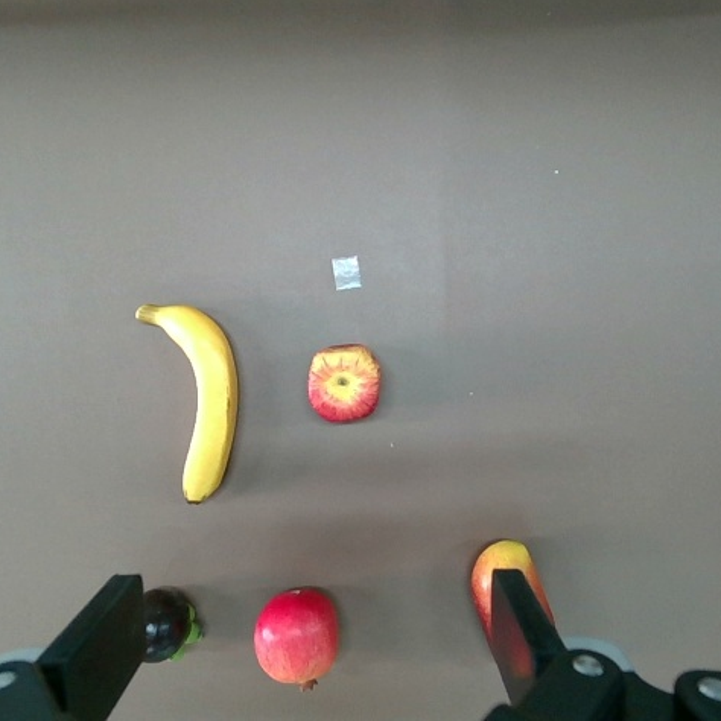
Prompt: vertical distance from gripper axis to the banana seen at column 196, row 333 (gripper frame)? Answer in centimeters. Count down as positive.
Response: -5.5

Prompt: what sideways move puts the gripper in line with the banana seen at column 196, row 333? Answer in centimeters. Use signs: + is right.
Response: -13.8

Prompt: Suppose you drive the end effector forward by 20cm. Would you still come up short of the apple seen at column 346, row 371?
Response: Yep

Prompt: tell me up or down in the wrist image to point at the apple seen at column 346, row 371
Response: up

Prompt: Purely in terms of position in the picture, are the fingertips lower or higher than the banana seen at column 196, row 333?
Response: Lower

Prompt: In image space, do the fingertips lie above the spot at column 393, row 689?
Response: Yep

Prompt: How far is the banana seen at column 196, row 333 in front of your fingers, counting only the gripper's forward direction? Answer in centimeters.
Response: 37.8

